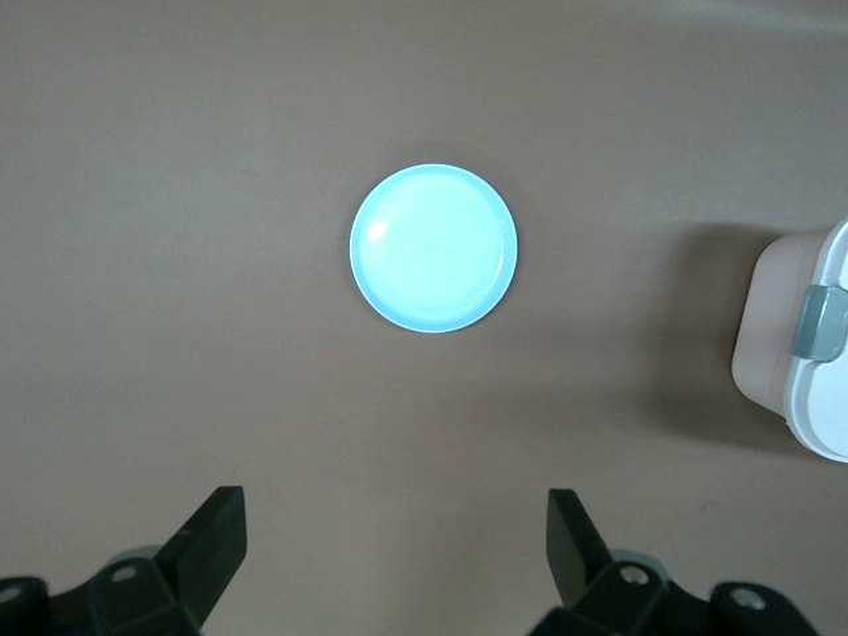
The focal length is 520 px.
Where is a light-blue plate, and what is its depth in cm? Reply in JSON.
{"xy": [433, 241], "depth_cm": 58.0}
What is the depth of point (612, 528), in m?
0.624
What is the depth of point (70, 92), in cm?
56.2
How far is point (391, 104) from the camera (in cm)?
56.6
